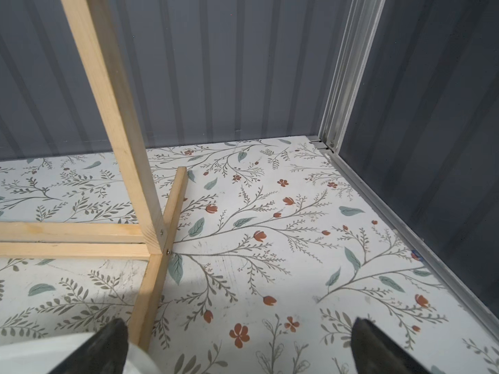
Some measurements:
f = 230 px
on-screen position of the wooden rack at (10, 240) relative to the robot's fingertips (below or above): above
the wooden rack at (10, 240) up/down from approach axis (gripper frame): 1.5 inches down
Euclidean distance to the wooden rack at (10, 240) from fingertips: 9.8 inches
